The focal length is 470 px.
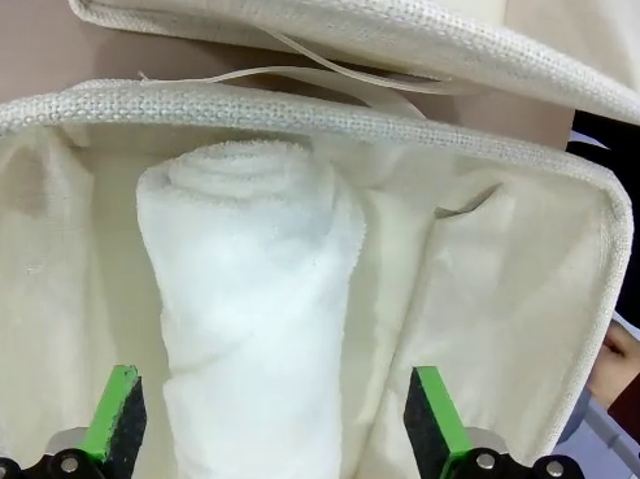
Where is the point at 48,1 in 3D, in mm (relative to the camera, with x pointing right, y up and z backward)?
(-118, 108, -167)

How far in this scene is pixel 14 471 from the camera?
0.253 ft

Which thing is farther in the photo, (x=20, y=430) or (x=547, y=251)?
(x=547, y=251)

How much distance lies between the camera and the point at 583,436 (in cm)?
125.2

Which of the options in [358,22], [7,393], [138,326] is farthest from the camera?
[138,326]

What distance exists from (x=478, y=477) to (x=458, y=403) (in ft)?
0.548

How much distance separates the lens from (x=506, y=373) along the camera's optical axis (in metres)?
0.228

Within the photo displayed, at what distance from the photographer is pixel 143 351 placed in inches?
9.10

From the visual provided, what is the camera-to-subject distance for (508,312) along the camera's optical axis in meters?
0.230

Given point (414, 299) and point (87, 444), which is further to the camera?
point (414, 299)

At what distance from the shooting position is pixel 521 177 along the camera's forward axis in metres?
0.202

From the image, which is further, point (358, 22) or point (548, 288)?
point (548, 288)

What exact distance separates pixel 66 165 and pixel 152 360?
0.394 ft

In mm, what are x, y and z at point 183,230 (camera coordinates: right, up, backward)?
(-44, 3, -150)

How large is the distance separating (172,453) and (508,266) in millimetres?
222

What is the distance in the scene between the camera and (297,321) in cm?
16.3

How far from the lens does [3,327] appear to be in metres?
0.120

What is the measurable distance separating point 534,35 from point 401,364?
0.193 metres

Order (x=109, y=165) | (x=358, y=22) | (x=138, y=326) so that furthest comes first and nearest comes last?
(x=138, y=326) → (x=109, y=165) → (x=358, y=22)

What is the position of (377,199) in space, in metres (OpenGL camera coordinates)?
(0.028, 0.020, -0.232)

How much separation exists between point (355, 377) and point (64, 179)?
0.195 m

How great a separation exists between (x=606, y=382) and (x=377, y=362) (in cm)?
25.7

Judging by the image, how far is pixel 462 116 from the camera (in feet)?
0.785
